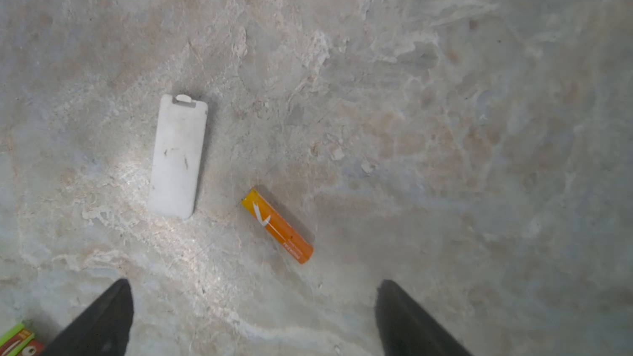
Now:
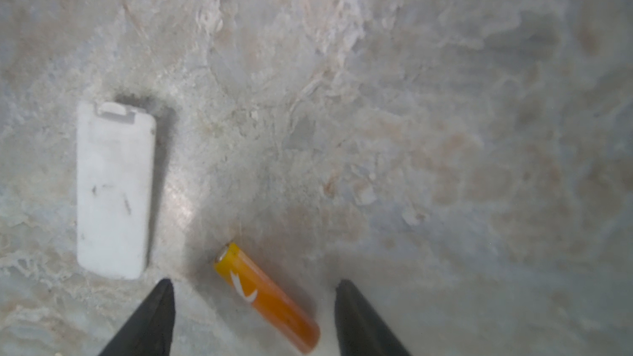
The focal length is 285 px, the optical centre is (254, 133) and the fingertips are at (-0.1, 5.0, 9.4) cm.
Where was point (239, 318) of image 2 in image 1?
[257, 248]
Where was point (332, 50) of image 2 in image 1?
[311, 65]
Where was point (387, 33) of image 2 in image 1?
[342, 55]
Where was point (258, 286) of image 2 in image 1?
[270, 214]
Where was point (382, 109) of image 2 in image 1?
[343, 98]
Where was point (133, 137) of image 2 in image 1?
[194, 116]
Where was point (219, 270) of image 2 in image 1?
[245, 204]
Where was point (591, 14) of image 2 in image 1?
[452, 43]
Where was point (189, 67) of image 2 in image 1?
[227, 76]
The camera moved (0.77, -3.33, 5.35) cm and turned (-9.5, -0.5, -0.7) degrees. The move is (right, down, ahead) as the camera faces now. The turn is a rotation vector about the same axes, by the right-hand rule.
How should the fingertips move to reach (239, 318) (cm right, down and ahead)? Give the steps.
Same point in image 1: (257, 248)
Lens distortion: small
Corrected for the turn = (257, 248) rotated by (9.5, 0.5, 0.7) degrees = (258, 196)
Parallax in y = 196 - 318 = -122 px
Pixels from centre = 196 - 133 = 63 px
Depth = (focal length · move down - pixels from centre · move ahead) / parallax = (285 · (-3.33) - 63 · 5.35) / (-122) = (-949.05 - 337.05) / (-122) = -1286.1 / (-122) = 10.5 cm
Right of the camera ≈ -0.5 cm
Down from the camera ≈ 6.4 cm
From the fingertips = (right, down, depth) - fingertips = (-0.5, 6.4, 10.5) - (-0.1, 5.0, 9.4) = (-0.4, 1.4, 1.1) cm
If I closed now, would that point be between the fingertips? maybe
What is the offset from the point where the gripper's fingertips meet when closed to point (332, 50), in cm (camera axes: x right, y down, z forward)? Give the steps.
Same point in image 1: (311, 65)
Lens distortion: small
Corrected for the turn = (311, 65) rotated by (9.5, 0.5, 0.7) degrees = (318, 13)
Parallax in y = 13 - 50 = -37 px
Pixels from centre = 13 - 133 = -120 px
Depth = (focal length · move down - pixels from centre · move ahead) / parallax = (285 · (-3.33) - (-120) · 5.35) / (-37) = (-949.05 - (-642)) / (-37) = -307.05 / (-37) = 8.3 cm
Right of the camera = (x - centre x) · depth / focal length = (332 - 254) · 8.3 / 285 = 2.3 cm
Down from the camera = (y - centre y) · depth / focal length = (50 - 133) · 8.3 / 285 = -2.4 cm
From the fingertips = (right, down, depth) - fingertips = (2.3, -2.4, 8.3) - (-0.1, 5.0, 9.4) = (2.4, -7.4, -1.1) cm
If I closed now, would that point be between the fingertips? no
